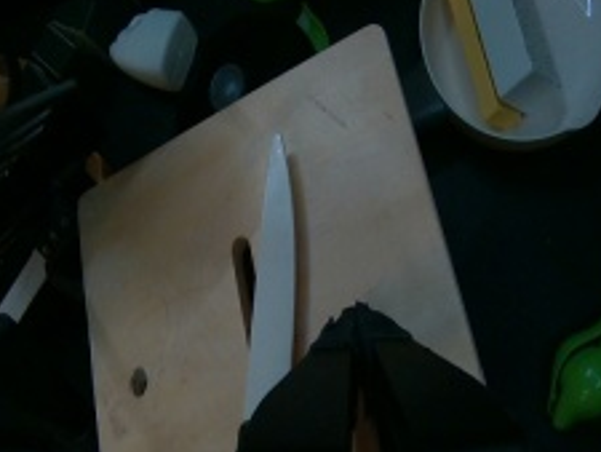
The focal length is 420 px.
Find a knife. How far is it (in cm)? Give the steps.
Pixel: (271, 354)
Endpoints: (256, 276), (296, 279)
Apparent size = sqrt((296 - 256)**2 + (279 - 276)**2) = 40 px
True size ~ 1.5 cm
Distance = focal length * true size / apparent size = 420 * 1.5 / 40 = 15.8 cm
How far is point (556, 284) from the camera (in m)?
0.224
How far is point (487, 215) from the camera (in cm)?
24.0
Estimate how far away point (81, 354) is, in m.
0.310
